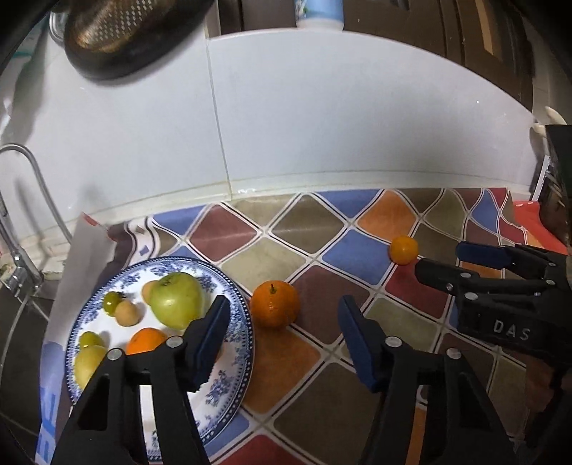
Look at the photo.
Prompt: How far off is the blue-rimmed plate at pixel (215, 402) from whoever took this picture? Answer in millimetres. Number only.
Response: 118

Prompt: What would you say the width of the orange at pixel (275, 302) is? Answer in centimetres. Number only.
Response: 4.0

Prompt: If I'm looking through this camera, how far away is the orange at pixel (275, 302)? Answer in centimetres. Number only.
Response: 16.2

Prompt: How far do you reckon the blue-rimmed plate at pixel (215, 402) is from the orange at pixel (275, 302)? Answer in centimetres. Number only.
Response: 8.9

